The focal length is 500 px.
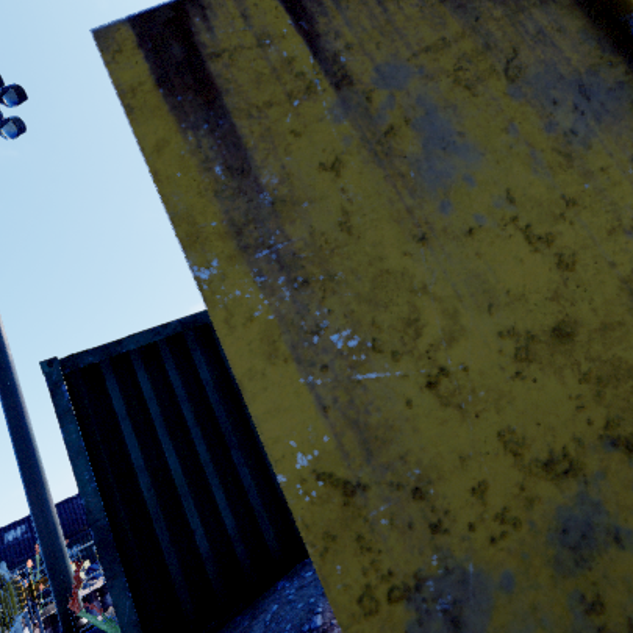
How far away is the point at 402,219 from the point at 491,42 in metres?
0.32

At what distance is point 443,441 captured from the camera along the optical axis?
588mm

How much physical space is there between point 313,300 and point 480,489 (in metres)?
0.29

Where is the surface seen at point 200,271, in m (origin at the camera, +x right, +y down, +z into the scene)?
(-0.15, -0.06, 0.64)

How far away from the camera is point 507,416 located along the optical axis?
590mm

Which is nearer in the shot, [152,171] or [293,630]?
[152,171]

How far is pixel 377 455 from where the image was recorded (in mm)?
590

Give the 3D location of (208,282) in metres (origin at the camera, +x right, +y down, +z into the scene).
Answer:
(-0.14, -0.05, 0.64)

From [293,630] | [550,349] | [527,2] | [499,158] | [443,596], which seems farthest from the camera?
[293,630]

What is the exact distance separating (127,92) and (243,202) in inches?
9.8

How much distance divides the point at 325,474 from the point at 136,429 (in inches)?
173

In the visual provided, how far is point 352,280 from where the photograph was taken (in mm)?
632

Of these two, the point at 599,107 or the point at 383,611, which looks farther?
the point at 599,107

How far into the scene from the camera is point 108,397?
4.62m

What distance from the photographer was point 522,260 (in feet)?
2.05

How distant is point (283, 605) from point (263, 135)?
12.7 feet

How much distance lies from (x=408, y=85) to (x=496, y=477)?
1.74ft

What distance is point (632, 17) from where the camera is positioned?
0.67 metres

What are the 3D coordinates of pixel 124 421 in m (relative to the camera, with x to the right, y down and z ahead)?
(-1.65, 0.87, 4.58)

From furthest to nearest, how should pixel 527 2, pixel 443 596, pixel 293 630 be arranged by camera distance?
pixel 293 630, pixel 527 2, pixel 443 596

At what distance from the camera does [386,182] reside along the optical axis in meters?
0.66

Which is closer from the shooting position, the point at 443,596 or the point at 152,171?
the point at 443,596

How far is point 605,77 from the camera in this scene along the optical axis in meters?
0.67
